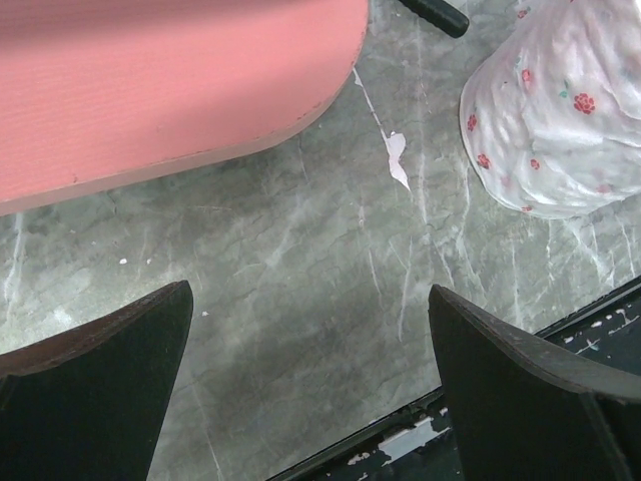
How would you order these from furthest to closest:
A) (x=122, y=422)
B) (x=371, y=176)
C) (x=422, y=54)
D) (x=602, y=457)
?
(x=422, y=54) > (x=371, y=176) > (x=122, y=422) > (x=602, y=457)

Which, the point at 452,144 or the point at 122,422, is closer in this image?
the point at 122,422

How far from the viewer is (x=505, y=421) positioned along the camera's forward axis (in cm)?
8.5

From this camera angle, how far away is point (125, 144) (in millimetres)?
182

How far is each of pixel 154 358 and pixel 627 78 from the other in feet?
0.608

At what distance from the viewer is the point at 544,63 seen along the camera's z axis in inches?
7.22

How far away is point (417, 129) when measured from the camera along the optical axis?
0.817 ft

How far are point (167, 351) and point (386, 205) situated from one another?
144mm

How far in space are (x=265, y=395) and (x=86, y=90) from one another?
15.6 cm

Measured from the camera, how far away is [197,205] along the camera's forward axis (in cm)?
21.3

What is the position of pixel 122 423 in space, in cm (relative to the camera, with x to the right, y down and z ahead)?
(-4.6, 4.3, 10.1)

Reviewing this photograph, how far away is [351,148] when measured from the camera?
9.35 inches

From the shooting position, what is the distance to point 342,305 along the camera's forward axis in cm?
21.9

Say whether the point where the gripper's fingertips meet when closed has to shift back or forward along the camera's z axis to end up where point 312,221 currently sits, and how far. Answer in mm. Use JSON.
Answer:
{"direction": "forward", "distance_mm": 75}

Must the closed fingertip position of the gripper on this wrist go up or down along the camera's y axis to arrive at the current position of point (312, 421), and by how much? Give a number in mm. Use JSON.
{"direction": "down", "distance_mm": 68}

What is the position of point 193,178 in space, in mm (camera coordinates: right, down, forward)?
(-63, -31, 215)

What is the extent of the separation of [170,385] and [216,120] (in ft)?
0.379

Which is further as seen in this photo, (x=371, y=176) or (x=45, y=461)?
(x=371, y=176)

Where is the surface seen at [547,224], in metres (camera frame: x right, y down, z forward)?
(0.136, -0.009, 0.256)

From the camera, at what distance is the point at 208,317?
0.669ft

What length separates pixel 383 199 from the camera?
236 mm

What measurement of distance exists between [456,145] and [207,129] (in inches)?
5.65

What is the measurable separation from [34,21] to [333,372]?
8.09 inches

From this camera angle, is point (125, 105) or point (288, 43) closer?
point (125, 105)

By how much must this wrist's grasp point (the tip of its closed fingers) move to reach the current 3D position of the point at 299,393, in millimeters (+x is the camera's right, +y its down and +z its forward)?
(-6, 55, 57)

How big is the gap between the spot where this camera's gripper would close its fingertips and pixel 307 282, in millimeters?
69

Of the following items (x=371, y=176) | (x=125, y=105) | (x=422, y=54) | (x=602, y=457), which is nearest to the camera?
(x=602, y=457)
